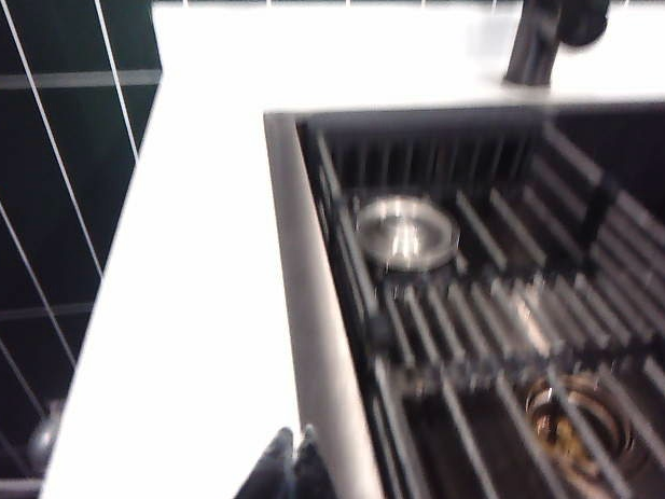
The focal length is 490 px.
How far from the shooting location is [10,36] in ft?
1.48

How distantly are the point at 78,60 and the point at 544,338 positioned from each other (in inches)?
18.73

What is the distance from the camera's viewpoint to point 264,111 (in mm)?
408

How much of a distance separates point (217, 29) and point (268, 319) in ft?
1.17

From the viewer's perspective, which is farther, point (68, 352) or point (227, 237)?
point (68, 352)

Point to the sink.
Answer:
(465,455)

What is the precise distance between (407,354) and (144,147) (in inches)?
9.26

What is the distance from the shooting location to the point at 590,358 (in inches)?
11.55

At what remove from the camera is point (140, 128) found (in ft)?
1.72

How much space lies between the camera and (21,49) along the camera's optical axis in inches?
18.13

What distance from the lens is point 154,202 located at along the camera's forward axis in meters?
0.30

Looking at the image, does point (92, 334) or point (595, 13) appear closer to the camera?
point (92, 334)

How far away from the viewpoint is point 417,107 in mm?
415

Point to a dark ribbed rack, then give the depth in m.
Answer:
[508,304], 0.329 m

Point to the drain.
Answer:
(565, 434)

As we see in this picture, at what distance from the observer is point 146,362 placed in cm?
20.6

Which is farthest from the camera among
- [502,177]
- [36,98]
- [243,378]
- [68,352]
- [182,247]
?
[68,352]

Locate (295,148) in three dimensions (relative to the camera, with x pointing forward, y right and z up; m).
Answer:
(0.354, -0.026, 0.073)

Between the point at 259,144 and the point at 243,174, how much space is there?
4.4 cm

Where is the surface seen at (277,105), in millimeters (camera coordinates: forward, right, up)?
(427, -48, 125)
